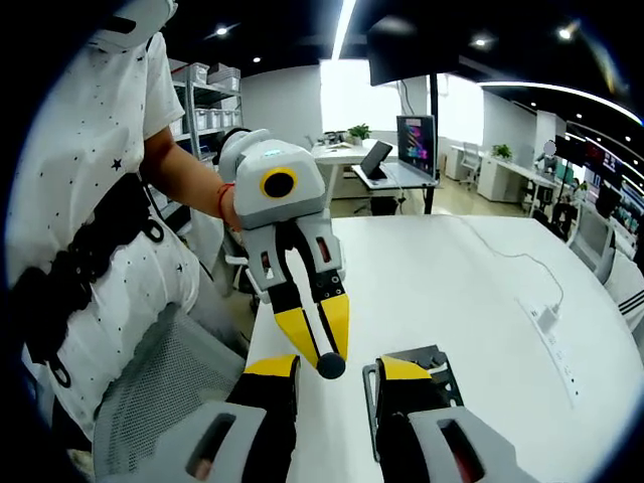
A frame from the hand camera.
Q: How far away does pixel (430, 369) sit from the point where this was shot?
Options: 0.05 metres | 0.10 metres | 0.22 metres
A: 0.22 metres
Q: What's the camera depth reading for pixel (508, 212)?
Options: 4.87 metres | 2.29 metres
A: 2.29 metres
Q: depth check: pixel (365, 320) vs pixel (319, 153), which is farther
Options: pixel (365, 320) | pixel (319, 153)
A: pixel (319, 153)
